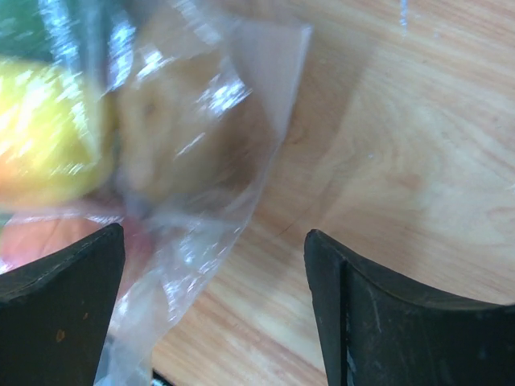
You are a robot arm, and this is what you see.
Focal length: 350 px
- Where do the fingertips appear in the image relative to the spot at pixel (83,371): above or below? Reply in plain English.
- In the image, the fingertips are above the spot at pixel (83,371).
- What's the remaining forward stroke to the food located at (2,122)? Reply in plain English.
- The forward offset of the food located at (2,122) from the gripper's fingertips along the tool axis is 41 mm.
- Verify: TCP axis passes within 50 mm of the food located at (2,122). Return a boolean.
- False
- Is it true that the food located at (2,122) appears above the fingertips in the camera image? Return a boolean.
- True.
